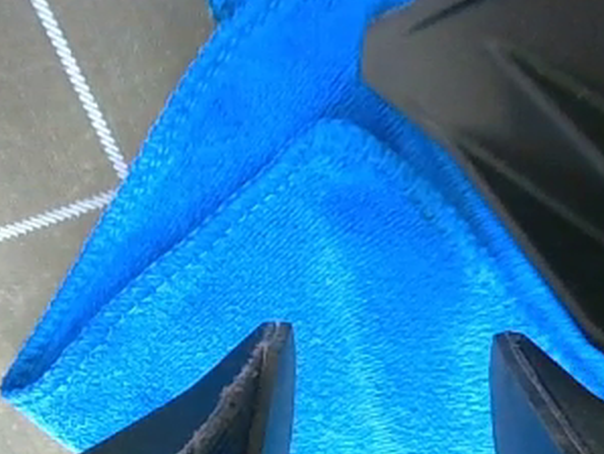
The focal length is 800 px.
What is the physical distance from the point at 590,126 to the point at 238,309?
3.81 inches

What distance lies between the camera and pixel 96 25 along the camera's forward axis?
0.563 feet

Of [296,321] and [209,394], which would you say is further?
[296,321]

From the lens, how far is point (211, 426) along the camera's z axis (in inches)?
3.73

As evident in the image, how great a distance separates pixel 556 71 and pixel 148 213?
0.095 meters

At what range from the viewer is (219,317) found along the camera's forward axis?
0.599 feet

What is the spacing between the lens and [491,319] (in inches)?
6.90

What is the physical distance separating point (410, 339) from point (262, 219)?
0.044m

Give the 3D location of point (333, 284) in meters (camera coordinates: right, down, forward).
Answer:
(0.007, 0.013, 0.179)

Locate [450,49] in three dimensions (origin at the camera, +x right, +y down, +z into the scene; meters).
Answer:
(0.025, -0.030, 0.132)

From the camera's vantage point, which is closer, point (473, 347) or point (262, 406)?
point (262, 406)

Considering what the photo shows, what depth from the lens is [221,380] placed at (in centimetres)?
11.4

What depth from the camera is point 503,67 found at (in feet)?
0.400

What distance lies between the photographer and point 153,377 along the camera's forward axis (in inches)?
7.44

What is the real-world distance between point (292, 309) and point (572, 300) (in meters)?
0.080

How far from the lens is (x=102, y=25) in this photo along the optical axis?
0.562 ft

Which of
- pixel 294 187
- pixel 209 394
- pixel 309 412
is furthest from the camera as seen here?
pixel 309 412

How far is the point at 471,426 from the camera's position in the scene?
0.188 m

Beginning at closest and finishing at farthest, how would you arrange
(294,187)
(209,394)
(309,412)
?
(209,394) → (294,187) → (309,412)

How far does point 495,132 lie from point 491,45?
1.5 cm

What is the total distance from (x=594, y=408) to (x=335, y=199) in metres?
0.086

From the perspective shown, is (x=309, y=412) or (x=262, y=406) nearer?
(x=262, y=406)

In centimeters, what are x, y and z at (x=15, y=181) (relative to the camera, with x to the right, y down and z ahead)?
(-6.4, -1.0, 18.9)
